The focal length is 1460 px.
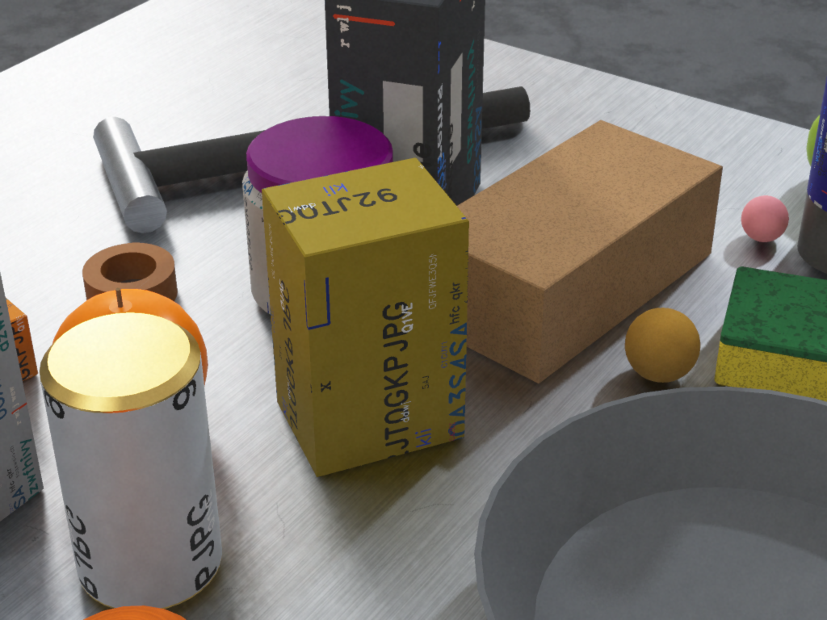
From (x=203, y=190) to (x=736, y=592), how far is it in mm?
457

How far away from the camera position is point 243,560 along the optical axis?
675mm

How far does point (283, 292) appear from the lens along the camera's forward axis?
2.298 ft

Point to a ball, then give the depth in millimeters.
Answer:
(662,345), 758 millimeters

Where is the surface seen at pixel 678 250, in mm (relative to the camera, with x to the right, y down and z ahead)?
(154, -35, 849)

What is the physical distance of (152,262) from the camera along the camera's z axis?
0.853 m

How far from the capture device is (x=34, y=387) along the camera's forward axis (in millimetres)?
781

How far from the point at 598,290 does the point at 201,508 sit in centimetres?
26.7

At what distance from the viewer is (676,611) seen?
2.110ft

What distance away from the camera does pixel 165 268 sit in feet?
2.759

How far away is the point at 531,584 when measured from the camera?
64.9cm

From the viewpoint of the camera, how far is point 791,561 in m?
0.668

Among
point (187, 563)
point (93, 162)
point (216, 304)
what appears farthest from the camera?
point (93, 162)

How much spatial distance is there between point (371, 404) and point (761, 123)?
0.448 meters

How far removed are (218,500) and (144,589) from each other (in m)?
0.082

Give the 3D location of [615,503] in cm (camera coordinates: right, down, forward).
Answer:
(9.7, 9.2, 69.8)

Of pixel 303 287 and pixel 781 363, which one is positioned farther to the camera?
pixel 781 363

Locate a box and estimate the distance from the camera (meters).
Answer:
(581, 244), 0.781 meters

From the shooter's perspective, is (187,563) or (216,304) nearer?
(187,563)
